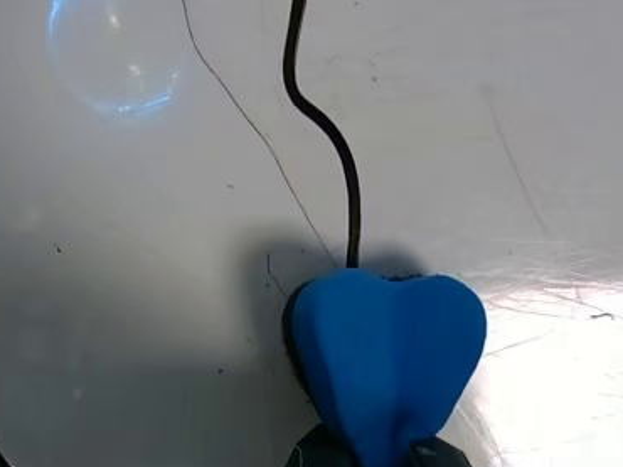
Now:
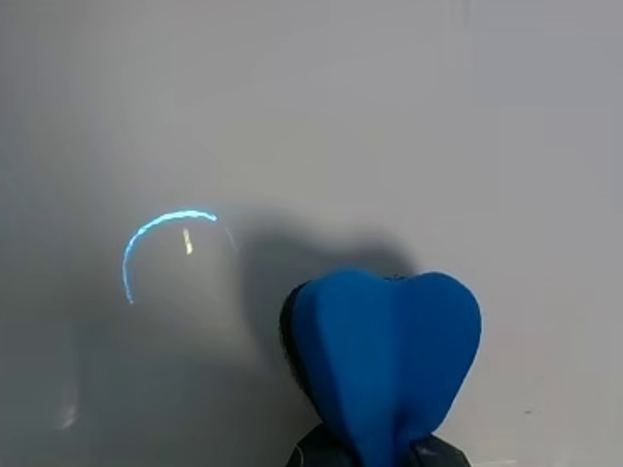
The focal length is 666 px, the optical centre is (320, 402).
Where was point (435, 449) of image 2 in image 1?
on the gripper
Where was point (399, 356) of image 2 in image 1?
moved
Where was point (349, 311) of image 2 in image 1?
moved
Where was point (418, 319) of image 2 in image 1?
moved
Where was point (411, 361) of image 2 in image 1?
moved
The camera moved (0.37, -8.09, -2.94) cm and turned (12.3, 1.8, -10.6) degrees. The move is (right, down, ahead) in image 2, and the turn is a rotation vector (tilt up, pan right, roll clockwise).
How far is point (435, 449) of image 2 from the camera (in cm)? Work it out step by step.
Same point in image 1: it moves with the camera, so can't triangulate
Depth by eye ~ 10.8 cm
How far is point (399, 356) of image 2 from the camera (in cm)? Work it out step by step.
Same point in image 1: it moved, so can't triangulate
Depth by eye ~ 11.2 cm
